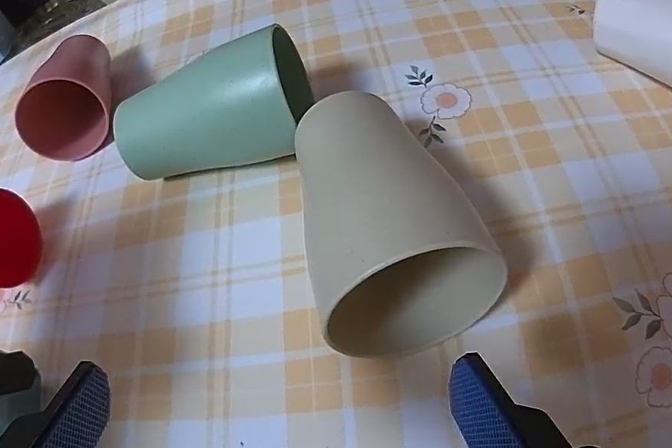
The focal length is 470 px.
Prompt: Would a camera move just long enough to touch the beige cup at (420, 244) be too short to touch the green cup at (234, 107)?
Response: yes

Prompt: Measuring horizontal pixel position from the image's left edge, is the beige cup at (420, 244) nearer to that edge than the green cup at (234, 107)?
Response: no

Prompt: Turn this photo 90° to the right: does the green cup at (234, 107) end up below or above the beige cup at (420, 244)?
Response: above

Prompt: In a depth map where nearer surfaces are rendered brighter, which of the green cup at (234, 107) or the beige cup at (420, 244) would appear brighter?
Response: the beige cup

